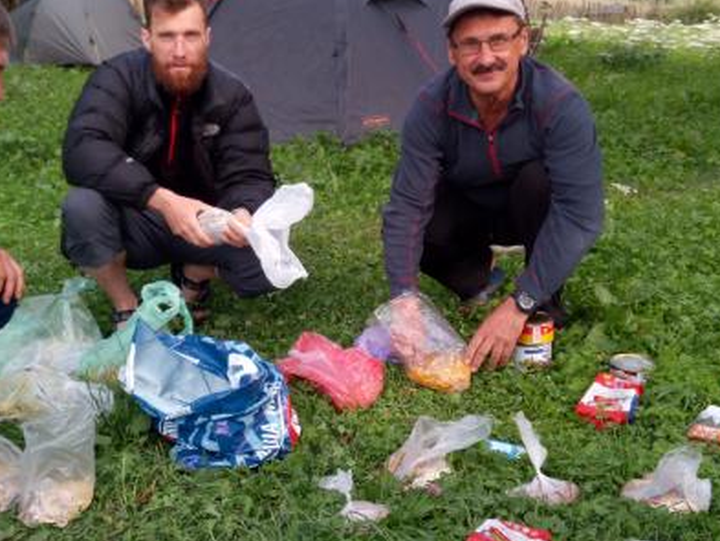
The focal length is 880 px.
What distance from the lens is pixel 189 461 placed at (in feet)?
8.59

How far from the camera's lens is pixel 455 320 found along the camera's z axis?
3838 mm

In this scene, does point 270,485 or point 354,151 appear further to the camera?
point 354,151

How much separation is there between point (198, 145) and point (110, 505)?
1.60 meters

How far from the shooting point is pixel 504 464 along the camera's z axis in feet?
8.71

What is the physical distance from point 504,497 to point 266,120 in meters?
5.26

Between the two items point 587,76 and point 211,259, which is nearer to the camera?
point 211,259

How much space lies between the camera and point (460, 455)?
2706 millimetres

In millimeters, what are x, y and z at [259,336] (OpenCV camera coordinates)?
(-419, 272, 3618)

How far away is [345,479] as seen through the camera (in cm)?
258

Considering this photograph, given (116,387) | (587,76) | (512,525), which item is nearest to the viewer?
(512,525)

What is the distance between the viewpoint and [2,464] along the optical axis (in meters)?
2.46

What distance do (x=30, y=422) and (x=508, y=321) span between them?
170 centimetres

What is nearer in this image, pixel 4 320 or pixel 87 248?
pixel 4 320

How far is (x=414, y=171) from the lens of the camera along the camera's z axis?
135 inches

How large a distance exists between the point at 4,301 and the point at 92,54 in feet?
34.1

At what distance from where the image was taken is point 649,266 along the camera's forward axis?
431 centimetres

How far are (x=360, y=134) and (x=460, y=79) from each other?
158 inches

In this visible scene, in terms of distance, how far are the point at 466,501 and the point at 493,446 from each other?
1.07 ft

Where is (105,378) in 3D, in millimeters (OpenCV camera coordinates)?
(-865, 368, 2914)

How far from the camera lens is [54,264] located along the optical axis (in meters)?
4.29

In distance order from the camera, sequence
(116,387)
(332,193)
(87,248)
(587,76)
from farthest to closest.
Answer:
(587,76), (332,193), (87,248), (116,387)

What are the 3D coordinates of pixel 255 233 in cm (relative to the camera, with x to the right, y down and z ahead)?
(-36, -13, 303)
